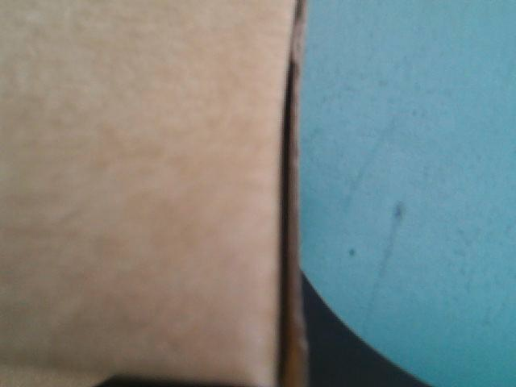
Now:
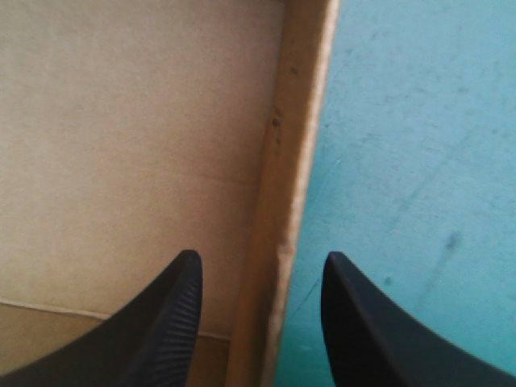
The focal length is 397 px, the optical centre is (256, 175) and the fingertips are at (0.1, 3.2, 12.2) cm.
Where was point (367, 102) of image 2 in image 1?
[309, 104]
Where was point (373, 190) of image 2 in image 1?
[326, 175]
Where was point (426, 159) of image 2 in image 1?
[364, 143]
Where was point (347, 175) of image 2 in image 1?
[304, 166]
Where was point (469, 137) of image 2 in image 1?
[395, 120]
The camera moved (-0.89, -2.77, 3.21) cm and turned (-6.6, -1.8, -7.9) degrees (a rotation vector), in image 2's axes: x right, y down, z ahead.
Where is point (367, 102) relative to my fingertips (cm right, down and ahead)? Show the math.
In image 1: (309, 104)
Lens distortion: small
With the camera's turn undone = (309, 104) rotated by (6.6, 1.8, 7.9) degrees = (336, 64)
Parallax in y = 64 − 102 = -38 px
Pixels from centre = 64 − 175 = -111 px
Depth = (focal length × move down − pixels from centre × move ahead) ÷ parallax = (397 × (-2.77) − (-111) × 3.21) ÷ (-38) = (-1099.69 − (-356.31)) ÷ (-38) = -743.38 ÷ (-38) = 19.6 cm
Right of the camera = (x − centre x) × depth ÷ focal length = (367 − 256) × 19.6 ÷ 397 = 5.5 cm
Down from the camera = (y − centre y) × depth ÷ focal length = (102 − 175) × 19.6 ÷ 397 = -3.6 cm
From the fingertips = (right, down, depth) − fingertips = (5.5, -3.6, 19.6) − (0.1, 3.2, 12.2) = (5.4, -6.8, 7.4) cm
Would closing now pinch that exact spot? no
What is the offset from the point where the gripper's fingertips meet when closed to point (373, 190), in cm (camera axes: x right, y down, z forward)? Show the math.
In image 1: (326, 175)
Lens distortion: small
With the camera's turn undone = (326, 175) rotated by (6.6, 1.8, 7.9) degrees = (342, 140)
Parallax in y = 140 − 190 = -50 px
Pixels from centre = 140 − 175 = -35 px
Depth = (focal length × move down − pixels from centre × move ahead) ÷ parallax = (397 × (-2.77) − (-35) × 3.21) ÷ (-50) = (-1099.69 − (-112.35)) ÷ (-50) = -987.34 ÷ (-50) = 19.7 cm
Right of the camera = (x − centre x) × depth ÷ focal length = (373 − 256) × 19.7 ÷ 397 = 5.8 cm
Down from the camera = (y − centre y) × depth ÷ focal length = (190 − 175) × 19.7 ÷ 397 = 0.7 cm
From the fingertips = (right, down, depth) − fingertips = (5.8, 0.7, 19.7) − (0.1, 3.2, 12.2) = (5.7, -2.5, 7.5) cm
Would closing now pinch that exact spot? no
